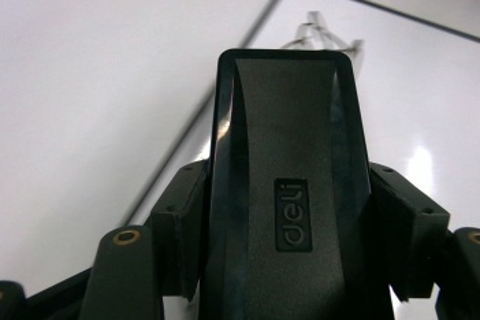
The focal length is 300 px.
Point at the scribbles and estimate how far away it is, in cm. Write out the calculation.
Pixel: (317, 30)
Edge pixels: (297, 29), (361, 51)
Size in the image = sqrt((361 - 297)**2 + (51 - 29)**2) = 68 px
Real size ~ 3.6 cm
Depth = focal length * real size / size in the image = 300 * 3.6 / 68 = 15.9 cm
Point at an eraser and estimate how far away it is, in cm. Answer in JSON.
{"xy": [290, 170], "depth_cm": 8.0}
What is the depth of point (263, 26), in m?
0.161
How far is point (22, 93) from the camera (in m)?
0.142
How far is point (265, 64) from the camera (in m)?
0.096
